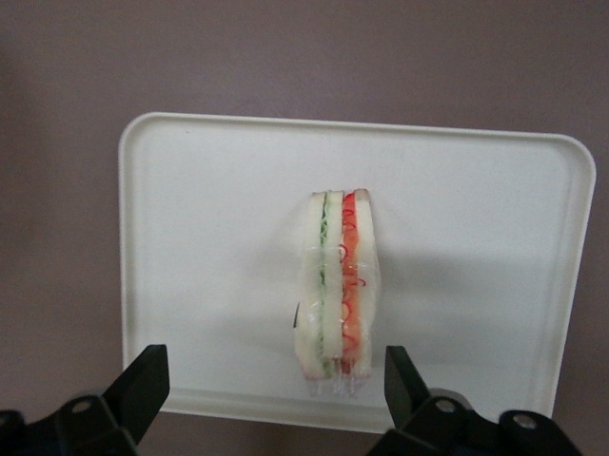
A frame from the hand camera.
In actual size, not how it looks in the picture, is the sandwich or the tray bigger? Answer in JSON.
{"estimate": "tray"}
To pick up the tray, how wide is it across? Answer in cm. No need to be exact. Answer in JSON.
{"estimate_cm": 27}
Would a 2.9 cm slot accommodate the sandwich widthwise? Answer in JSON.
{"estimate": false}
